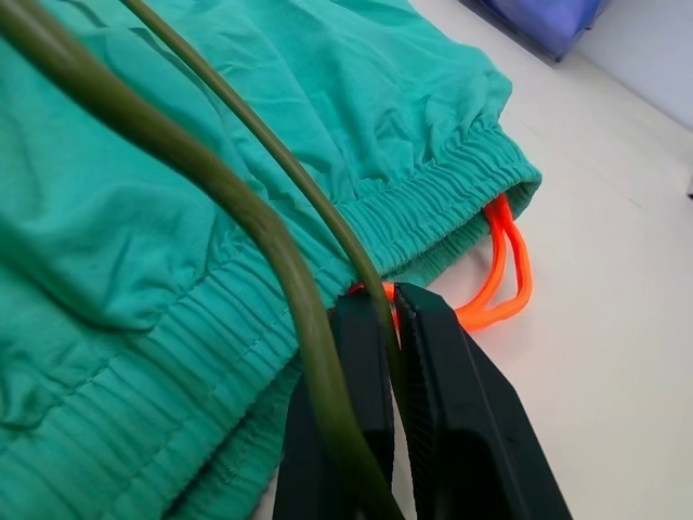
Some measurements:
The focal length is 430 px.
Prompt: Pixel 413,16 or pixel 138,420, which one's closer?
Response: pixel 138,420

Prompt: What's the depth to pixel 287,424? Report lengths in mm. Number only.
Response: 61

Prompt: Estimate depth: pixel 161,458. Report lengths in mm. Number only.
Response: 72

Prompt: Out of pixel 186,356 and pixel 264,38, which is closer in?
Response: pixel 186,356

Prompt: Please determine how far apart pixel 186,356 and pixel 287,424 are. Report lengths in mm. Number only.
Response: 29

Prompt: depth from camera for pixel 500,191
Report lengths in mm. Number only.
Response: 142

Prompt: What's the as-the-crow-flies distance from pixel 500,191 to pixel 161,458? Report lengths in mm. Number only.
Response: 122

